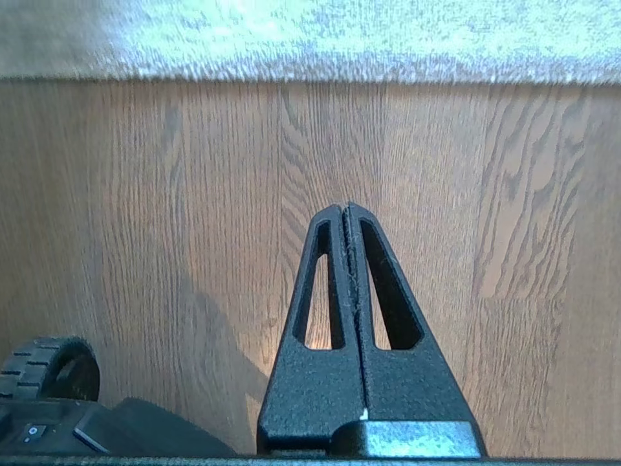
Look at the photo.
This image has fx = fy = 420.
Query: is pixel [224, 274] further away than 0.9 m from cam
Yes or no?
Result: no
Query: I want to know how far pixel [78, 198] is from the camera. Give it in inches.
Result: 21.1 in
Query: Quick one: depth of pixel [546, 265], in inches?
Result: 21.1 in
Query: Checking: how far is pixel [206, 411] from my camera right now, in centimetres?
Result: 58.6 cm
